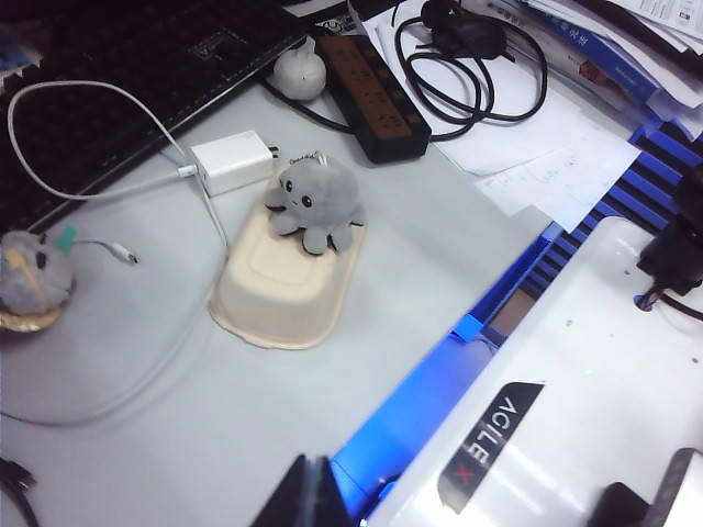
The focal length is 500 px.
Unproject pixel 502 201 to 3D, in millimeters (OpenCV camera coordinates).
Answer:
(158, -71, 558)

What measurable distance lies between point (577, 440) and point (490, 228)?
22.3 centimetres

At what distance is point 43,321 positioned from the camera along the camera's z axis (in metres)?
0.368

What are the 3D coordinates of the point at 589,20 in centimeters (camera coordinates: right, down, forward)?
(30.2, -32.4, 66.2)

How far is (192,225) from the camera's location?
0.464 m

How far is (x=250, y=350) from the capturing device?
40.5cm

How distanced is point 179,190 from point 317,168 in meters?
0.172

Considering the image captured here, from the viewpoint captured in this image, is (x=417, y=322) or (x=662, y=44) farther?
(x=662, y=44)

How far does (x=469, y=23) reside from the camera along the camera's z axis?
2.278ft

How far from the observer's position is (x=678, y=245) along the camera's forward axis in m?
0.481

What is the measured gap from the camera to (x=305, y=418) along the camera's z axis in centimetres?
38.2

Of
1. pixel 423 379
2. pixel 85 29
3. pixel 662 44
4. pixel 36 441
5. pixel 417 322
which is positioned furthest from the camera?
pixel 662 44

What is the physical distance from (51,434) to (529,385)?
36.8 centimetres

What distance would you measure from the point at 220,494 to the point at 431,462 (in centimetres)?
15.3

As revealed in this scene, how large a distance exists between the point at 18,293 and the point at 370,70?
43.3 centimetres

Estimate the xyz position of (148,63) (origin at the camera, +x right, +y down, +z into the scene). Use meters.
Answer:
(-0.218, -0.208, 0.515)

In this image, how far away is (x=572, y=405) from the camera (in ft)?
1.391

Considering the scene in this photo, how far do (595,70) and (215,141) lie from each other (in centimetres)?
53.6

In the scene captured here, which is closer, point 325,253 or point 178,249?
point 325,253

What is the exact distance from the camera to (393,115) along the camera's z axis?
1.809 feet

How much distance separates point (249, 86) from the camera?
1.934 ft

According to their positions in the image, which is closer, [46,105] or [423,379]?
[423,379]

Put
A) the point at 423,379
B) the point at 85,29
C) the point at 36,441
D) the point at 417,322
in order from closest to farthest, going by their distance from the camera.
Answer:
the point at 36,441 < the point at 423,379 < the point at 417,322 < the point at 85,29
